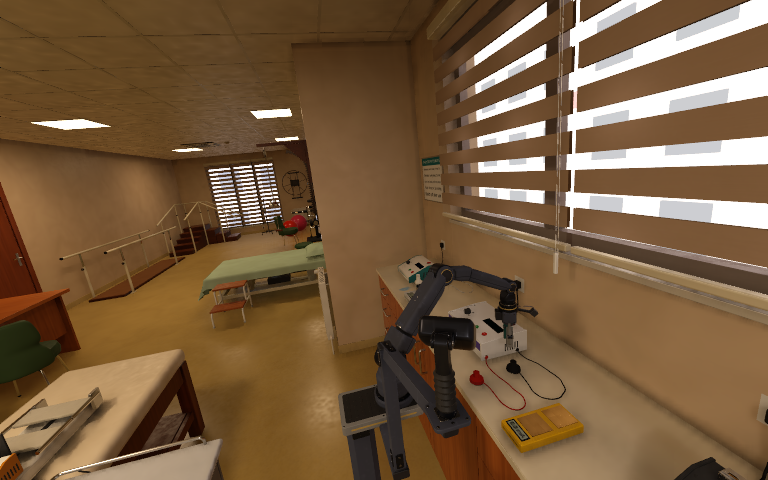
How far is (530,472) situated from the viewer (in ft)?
2.736

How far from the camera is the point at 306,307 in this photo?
4.192 metres

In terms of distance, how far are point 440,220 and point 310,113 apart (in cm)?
140.5

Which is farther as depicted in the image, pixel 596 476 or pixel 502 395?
pixel 502 395

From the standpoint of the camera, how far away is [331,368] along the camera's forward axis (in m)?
2.809

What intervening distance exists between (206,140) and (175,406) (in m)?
5.935

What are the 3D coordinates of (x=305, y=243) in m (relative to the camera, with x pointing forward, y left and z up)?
(6.138, 1.583, -0.071)

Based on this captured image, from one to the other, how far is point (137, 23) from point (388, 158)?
1894mm

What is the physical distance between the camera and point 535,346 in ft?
4.506

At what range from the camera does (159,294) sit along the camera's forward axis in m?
5.418

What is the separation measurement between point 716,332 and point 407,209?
2.240m

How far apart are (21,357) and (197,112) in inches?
128.13

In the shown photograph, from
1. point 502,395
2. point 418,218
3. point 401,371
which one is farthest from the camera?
point 418,218

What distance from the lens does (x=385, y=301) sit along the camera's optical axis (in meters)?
2.589

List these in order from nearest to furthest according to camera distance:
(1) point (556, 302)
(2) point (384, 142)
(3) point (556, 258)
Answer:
(3) point (556, 258), (1) point (556, 302), (2) point (384, 142)

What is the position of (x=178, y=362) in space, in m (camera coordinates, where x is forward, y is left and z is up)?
(2.032, 1.371, -0.817)

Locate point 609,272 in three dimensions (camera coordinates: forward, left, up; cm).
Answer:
(109.2, -80.9, -11.7)

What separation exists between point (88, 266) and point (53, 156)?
201.6 centimetres

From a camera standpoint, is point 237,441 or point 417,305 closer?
point 417,305

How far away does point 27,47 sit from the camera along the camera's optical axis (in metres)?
2.031

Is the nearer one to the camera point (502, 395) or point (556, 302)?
point (502, 395)

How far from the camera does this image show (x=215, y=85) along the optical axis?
3.196 m

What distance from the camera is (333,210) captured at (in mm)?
2734
